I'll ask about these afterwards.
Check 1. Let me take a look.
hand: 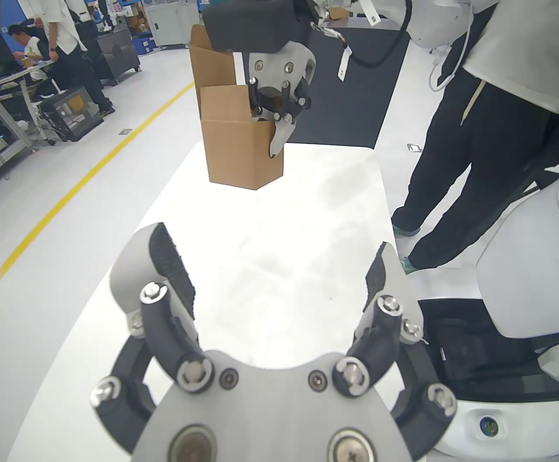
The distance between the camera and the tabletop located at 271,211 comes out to 51.2 cm.
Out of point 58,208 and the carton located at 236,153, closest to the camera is the carton located at 236,153.
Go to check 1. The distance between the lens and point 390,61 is 86.6 cm.
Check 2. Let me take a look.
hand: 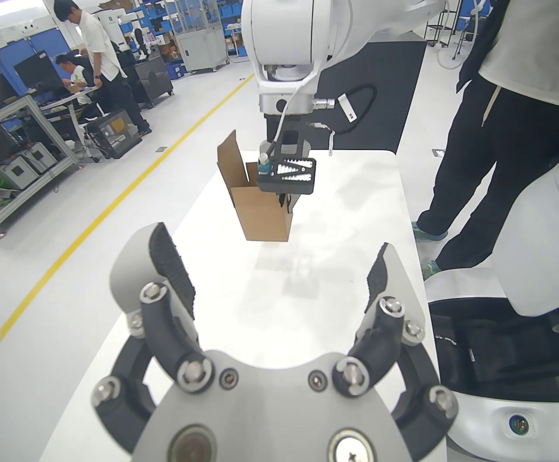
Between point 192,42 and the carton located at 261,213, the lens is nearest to the carton located at 261,213.
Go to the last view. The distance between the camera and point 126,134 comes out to 256.4 cm.
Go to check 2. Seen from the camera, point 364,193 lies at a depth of 56.5 cm.
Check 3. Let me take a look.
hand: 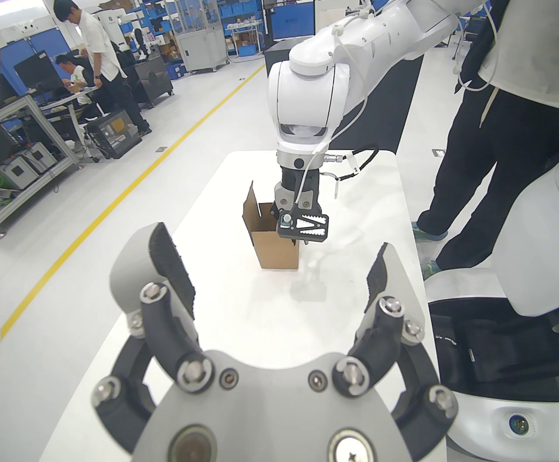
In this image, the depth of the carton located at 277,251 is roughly 40.9 cm.
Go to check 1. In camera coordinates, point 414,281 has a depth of 76.3 cm.
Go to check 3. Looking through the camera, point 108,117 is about 237.2 cm away.
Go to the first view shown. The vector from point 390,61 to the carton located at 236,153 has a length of 105.1 cm.
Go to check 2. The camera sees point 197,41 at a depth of 465.9 cm.
